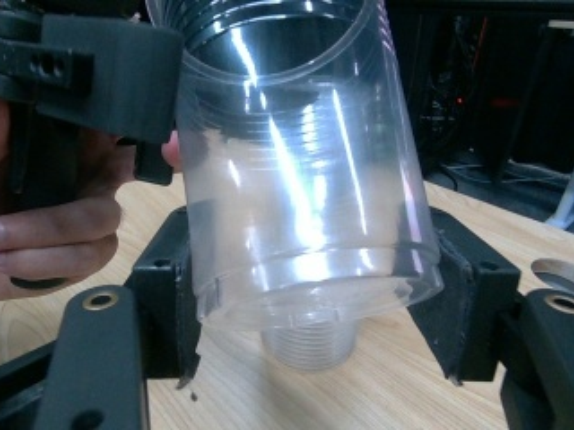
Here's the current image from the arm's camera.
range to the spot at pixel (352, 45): 0.07 m
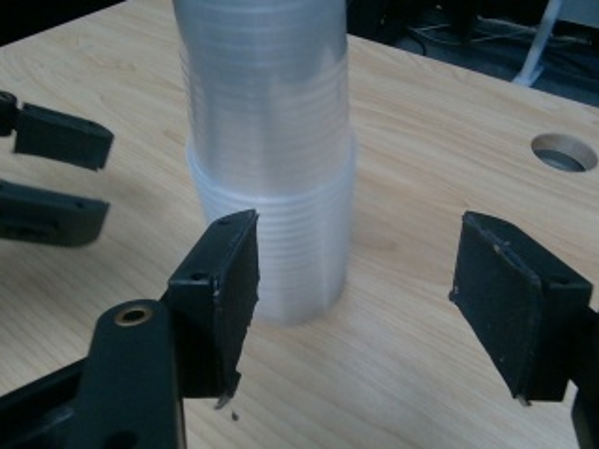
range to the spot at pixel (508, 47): 1.74 m
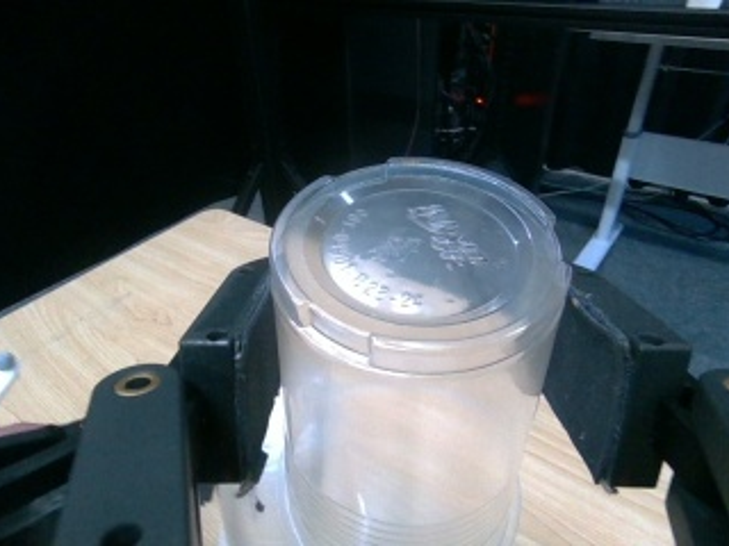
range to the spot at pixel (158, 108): 1.27 m
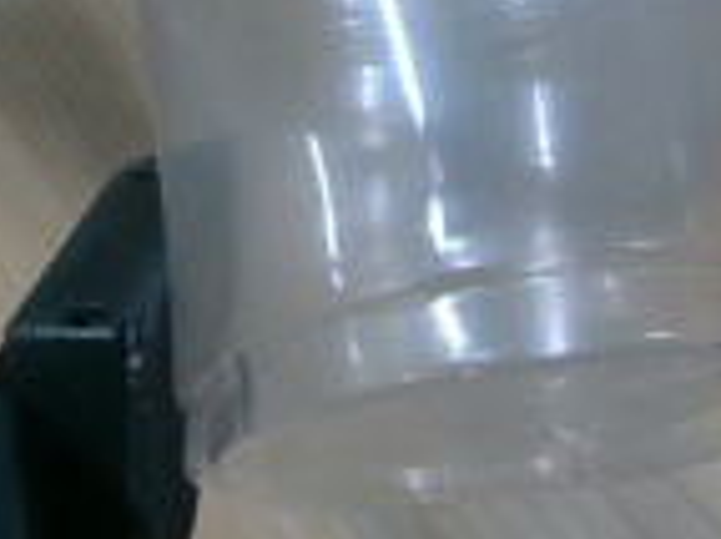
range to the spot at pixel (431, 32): 0.07 m
